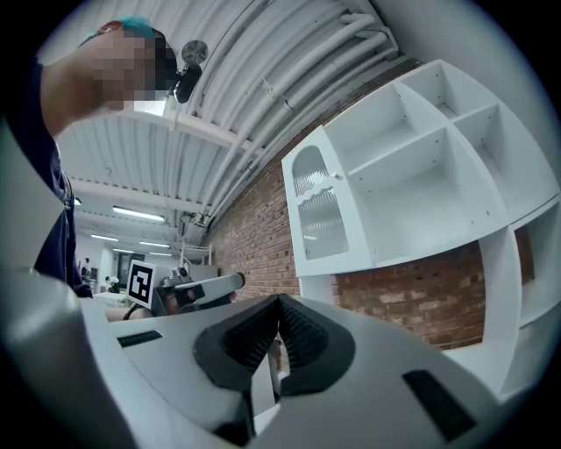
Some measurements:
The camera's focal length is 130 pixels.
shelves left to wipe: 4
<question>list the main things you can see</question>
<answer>person, white cabinet, brick wall, gripper jaws, ceiling pipes, ceiling lights, black and white marker</answer>
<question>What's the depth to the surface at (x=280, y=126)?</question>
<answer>42.3in</answer>
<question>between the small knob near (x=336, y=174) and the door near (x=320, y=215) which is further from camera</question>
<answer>The door</answer>
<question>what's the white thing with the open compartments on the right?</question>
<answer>It's a white cabinet with shelves.</answer>
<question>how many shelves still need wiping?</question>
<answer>4 shelves</answer>
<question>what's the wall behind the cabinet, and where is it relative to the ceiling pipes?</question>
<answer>It's a brick wall, and it's below the ceiling pipes.</answer>
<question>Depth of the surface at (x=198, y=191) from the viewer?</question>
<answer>90.7in</answer>
